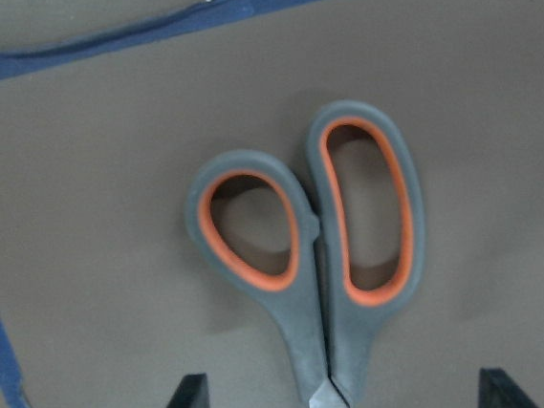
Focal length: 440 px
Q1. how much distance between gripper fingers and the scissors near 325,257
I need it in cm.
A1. It's 4.5 centimeters.

